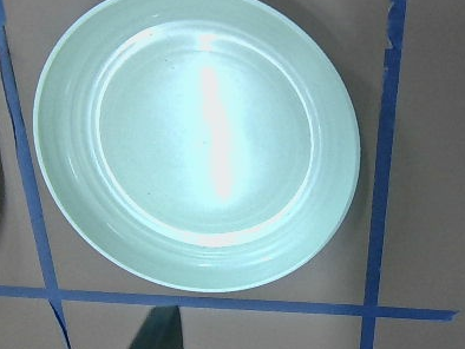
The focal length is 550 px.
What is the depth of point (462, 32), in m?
0.32
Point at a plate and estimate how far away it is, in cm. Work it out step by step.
Position in the image: (198, 144)
Endpoints: (34, 136), (358, 136)
Apparent size = 358 - 34 = 324 px
True size ~ 19.5 cm
Distance from the camera = focal length * true size / apparent size = 550 * 19.5 / 324 = 33.1 cm
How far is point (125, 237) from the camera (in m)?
0.37
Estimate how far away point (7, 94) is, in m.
0.35
